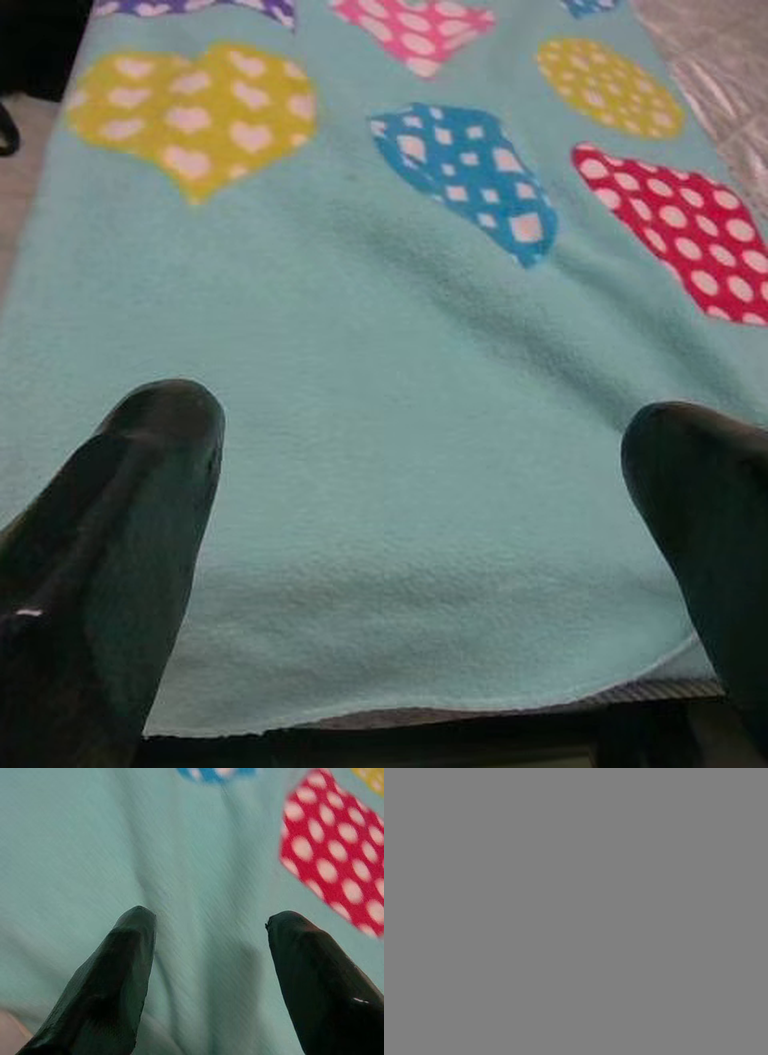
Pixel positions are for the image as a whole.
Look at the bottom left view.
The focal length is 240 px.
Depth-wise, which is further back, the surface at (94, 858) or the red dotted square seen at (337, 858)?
red dotted square seen at (337, 858)
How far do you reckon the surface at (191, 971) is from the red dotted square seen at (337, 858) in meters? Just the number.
0.177
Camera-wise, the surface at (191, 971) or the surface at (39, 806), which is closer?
surface at (191, 971)
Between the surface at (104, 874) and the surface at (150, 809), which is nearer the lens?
surface at (104, 874)
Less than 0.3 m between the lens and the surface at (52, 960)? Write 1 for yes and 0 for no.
1
